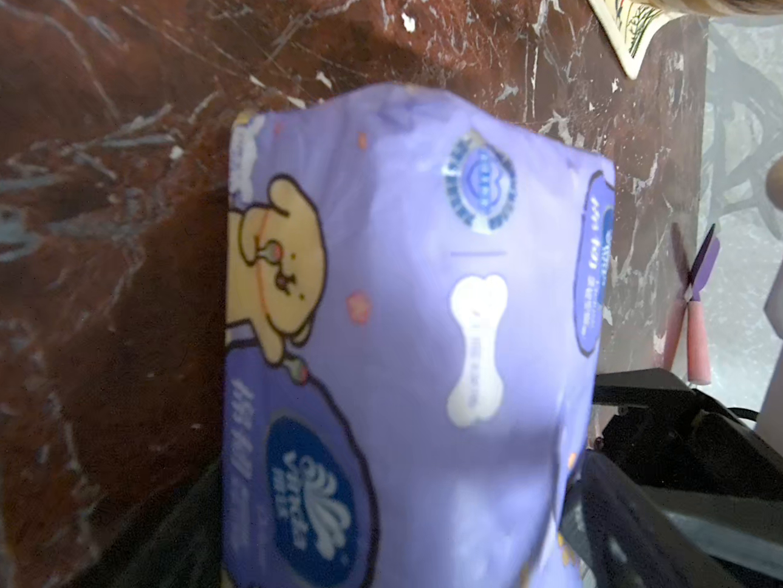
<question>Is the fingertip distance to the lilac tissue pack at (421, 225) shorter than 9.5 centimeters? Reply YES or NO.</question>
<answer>YES</answer>
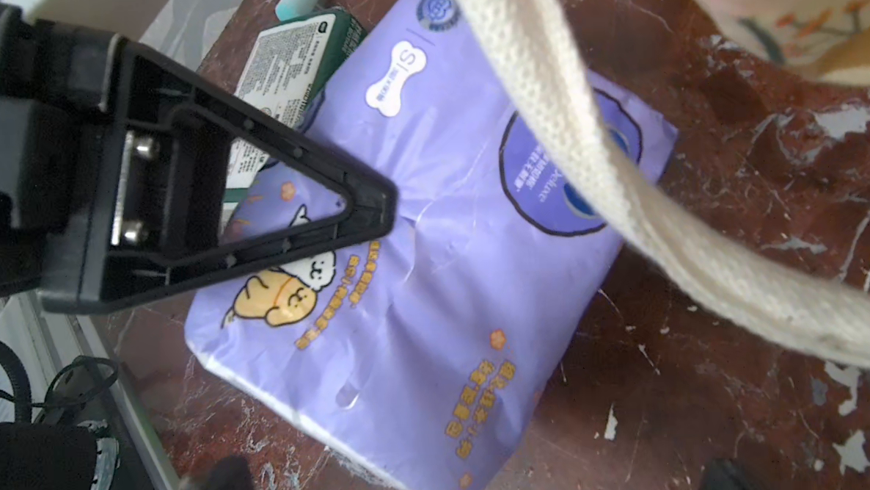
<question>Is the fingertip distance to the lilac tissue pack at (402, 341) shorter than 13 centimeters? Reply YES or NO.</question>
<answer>YES</answer>
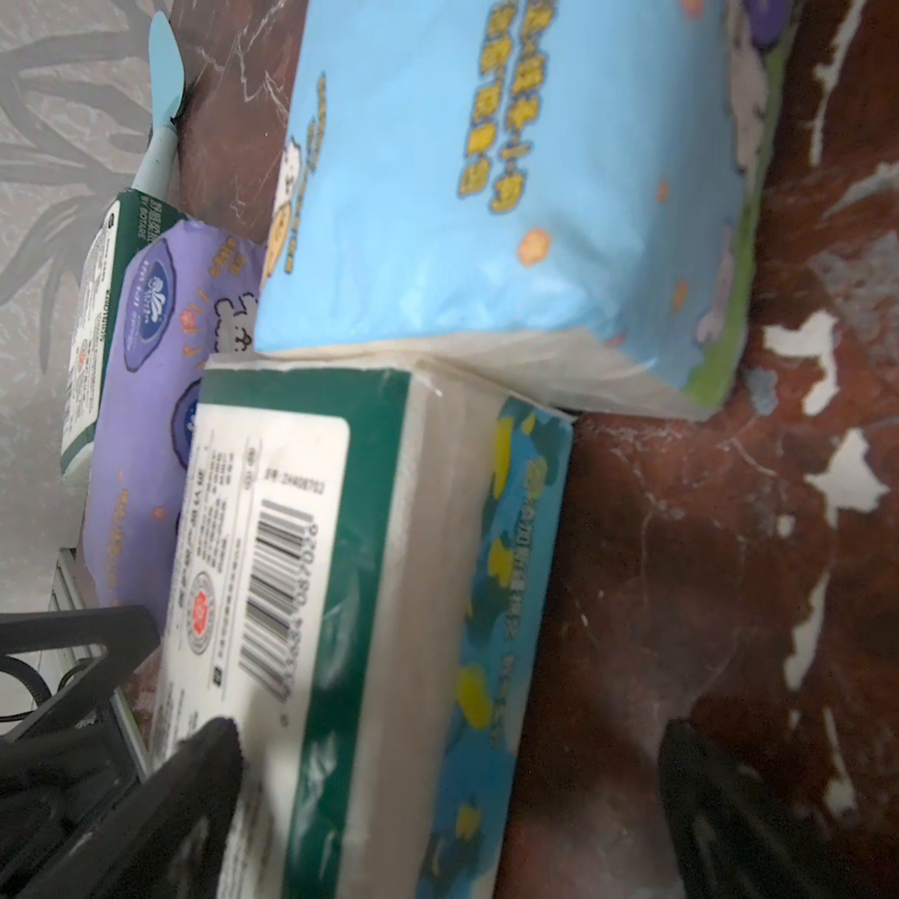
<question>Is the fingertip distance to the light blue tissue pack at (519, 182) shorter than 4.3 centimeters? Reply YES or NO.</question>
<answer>NO</answer>
